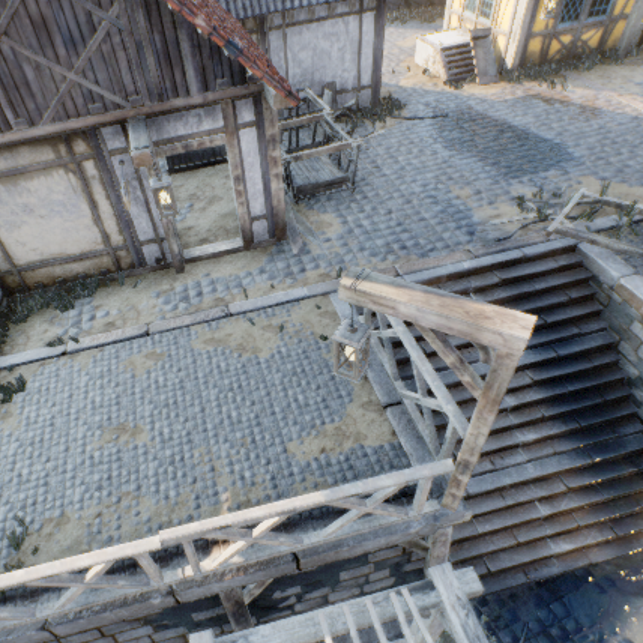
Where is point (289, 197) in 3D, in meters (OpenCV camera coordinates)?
(-0.81, -2.80, 11.12)

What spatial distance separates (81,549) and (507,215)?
947 centimetres

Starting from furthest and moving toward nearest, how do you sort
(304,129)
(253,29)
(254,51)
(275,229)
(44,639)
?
(304,129), (253,29), (275,229), (254,51), (44,639)

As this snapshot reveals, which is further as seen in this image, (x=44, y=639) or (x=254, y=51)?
(x=254, y=51)

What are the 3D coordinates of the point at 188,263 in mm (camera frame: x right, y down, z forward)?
(-2705, -1140, 9421)

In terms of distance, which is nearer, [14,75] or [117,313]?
[14,75]

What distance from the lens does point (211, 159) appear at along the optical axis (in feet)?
40.5

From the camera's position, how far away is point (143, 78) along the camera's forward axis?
6.87 m

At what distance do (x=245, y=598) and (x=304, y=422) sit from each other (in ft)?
7.76

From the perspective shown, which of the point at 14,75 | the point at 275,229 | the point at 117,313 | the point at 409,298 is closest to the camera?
the point at 409,298

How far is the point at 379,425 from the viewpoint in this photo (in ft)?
21.9

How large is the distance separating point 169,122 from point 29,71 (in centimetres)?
205

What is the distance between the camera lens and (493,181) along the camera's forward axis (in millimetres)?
11251

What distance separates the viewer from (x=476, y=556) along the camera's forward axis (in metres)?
8.21

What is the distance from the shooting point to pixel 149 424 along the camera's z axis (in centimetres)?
668

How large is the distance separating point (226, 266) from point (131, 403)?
11.4 feet

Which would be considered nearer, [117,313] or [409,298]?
[409,298]

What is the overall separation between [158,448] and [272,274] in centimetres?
404

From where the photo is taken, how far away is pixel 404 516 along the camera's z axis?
5.52 metres

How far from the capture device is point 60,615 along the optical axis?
485 centimetres

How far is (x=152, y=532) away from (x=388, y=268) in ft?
19.5

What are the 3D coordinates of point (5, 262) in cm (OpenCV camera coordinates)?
(-580, -108, 817)

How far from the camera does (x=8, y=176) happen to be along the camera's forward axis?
7.28 metres
